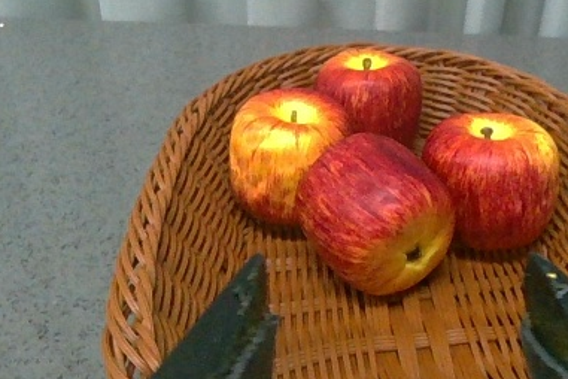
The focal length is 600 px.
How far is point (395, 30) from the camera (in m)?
0.665
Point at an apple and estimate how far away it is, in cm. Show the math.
Position in the image: (377, 209)
Opposite edges: (320, 158), (431, 270)
Size in pixels = √((431 − 320)² + (270 − 158)²) = 158 px
Real size ≈ 7.3 cm
Depth = focal length × real size / size in pixels = 600 × 7.3 / 158 = 27.7 cm
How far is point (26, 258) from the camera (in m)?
0.325
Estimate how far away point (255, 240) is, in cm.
32.7
